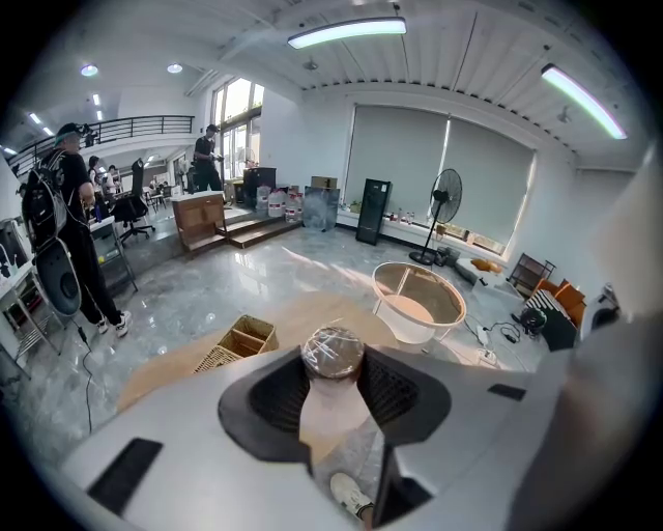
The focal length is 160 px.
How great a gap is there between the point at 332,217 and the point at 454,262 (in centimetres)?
246.7

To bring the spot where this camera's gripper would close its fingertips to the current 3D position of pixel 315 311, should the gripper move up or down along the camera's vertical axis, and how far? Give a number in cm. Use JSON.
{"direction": "down", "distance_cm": 14.2}

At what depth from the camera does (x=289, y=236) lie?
104.27 inches

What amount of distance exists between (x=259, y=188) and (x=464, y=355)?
4.001 m

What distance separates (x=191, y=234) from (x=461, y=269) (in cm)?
419.4

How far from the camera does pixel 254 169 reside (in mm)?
2824

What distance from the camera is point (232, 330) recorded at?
1.364 feet

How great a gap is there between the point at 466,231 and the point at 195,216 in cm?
448.9

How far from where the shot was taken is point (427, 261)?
7.708 feet

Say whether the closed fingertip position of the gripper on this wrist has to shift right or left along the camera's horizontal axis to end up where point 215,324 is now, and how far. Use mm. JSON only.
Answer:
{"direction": "left", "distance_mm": 901}

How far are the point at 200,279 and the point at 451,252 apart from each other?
3658 millimetres

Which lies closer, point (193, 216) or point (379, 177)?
point (193, 216)

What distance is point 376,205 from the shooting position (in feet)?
7.935

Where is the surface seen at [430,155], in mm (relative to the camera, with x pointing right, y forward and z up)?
(1828, 2255, 2054)

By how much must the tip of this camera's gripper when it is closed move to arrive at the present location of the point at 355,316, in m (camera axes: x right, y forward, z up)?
(0.096, 0.538, -0.165)

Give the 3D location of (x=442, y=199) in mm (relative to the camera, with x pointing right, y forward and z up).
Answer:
(1656, 1944, 988)

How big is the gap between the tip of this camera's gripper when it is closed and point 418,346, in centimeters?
107.1

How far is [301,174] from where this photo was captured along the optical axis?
3.355 metres

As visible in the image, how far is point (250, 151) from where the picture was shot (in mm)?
3945

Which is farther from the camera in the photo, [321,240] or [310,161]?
[310,161]

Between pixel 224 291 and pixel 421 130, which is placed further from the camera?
pixel 421 130

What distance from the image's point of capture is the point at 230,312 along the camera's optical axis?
1137mm

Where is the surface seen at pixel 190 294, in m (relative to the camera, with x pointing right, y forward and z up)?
(-1.374, 1.208, -0.273)

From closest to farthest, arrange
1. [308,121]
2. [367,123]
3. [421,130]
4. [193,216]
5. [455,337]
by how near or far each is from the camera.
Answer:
1. [455,337]
2. [193,216]
3. [421,130]
4. [367,123]
5. [308,121]

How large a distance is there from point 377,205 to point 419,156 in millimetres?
1388

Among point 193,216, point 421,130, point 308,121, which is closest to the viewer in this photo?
point 193,216

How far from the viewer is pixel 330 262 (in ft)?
6.668
